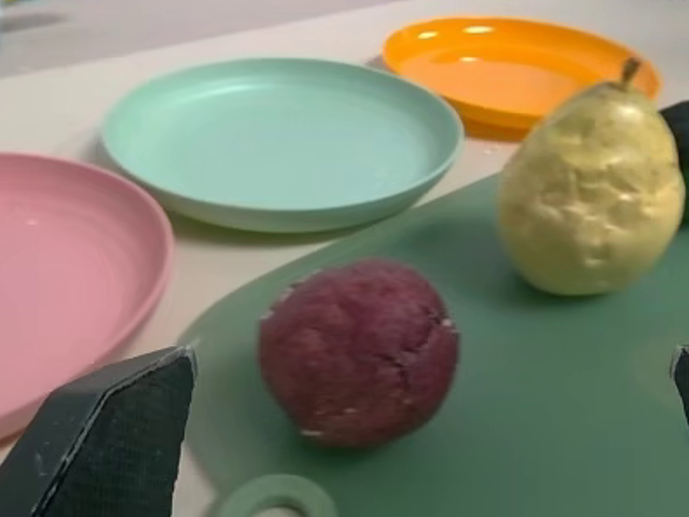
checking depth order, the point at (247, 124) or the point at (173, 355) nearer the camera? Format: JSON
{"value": "point at (173, 355)"}
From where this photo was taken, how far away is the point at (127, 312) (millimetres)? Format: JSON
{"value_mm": 268}
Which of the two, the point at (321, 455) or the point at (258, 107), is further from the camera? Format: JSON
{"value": "point at (258, 107)"}
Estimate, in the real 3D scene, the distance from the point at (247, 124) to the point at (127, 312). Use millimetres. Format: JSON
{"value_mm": 197}
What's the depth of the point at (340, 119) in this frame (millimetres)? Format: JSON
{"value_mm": 443}
